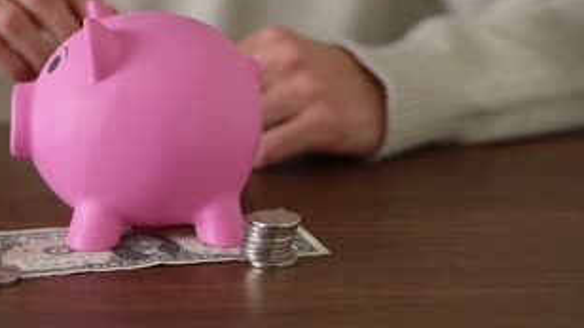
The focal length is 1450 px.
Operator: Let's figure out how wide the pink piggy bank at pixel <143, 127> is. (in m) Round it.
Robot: Around 0.11 meters
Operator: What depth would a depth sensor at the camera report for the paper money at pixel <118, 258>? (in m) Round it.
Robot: Around 0.65 meters
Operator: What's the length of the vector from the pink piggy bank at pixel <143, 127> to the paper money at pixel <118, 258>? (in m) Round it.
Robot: Around 0.06 meters
